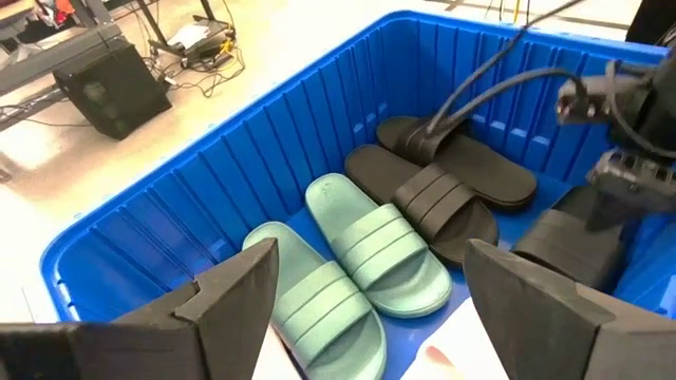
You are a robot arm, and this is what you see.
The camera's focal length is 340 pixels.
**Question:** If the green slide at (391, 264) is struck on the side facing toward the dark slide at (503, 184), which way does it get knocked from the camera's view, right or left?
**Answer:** Left.

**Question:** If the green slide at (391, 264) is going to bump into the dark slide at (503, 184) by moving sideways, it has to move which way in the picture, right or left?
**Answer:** Right.

